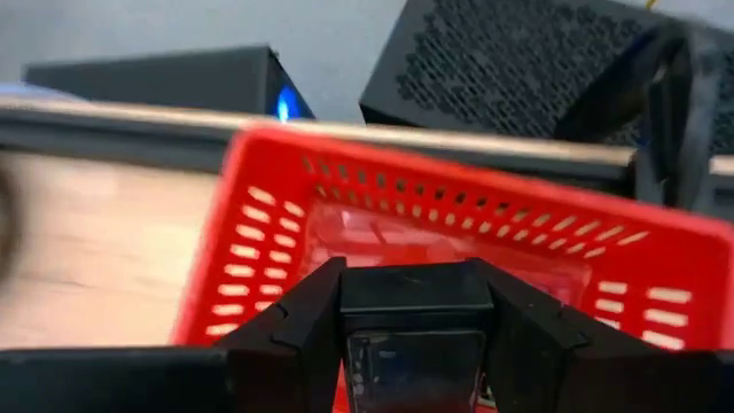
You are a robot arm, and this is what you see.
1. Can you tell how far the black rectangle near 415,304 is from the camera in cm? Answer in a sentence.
Along the camera's viewing axis, the black rectangle near 415,304 is 7.9 cm out.
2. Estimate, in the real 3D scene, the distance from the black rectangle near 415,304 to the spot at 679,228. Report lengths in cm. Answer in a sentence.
As the crow flies, the black rectangle near 415,304 to the spot at 679,228 is 8.8 cm.
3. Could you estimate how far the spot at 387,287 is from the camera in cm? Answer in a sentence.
Along the camera's viewing axis, the spot at 387,287 is 8.4 cm out.
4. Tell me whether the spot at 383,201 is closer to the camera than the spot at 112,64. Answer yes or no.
yes
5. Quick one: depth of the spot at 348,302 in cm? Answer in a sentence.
The spot at 348,302 appears at a camera distance of 8.1 cm.
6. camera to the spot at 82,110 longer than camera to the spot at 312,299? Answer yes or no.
yes
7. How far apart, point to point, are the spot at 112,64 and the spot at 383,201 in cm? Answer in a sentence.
Measured in 3D, the distance from the spot at 112,64 to the spot at 383,201 is 72.8 cm.
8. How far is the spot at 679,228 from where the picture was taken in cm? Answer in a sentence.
The camera is separated from the spot at 679,228 by 10.9 cm.
